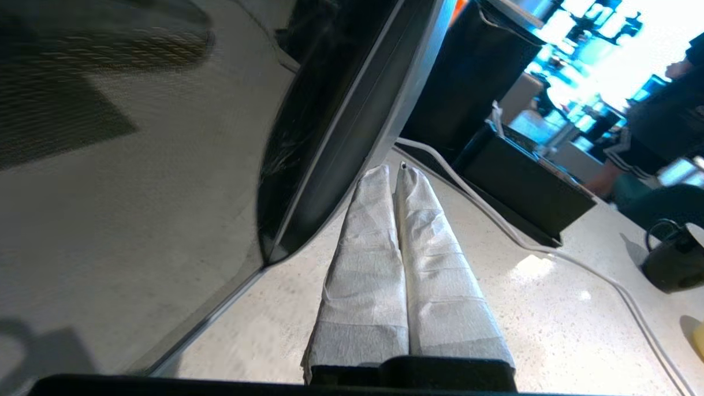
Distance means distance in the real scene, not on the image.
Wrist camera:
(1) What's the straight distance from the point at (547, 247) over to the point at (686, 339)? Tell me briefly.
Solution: Approximately 250 mm.
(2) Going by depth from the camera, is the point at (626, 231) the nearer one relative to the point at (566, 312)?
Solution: No.
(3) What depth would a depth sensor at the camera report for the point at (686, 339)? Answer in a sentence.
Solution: The camera is 532 mm from the point at (686, 339).
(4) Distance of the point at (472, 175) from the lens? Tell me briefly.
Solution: Around 528 mm.
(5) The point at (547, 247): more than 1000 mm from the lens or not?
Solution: No.
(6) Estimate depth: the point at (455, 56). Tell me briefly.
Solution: Estimated at 489 mm.
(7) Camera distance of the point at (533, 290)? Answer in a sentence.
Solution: The point at (533, 290) sits about 463 mm away.
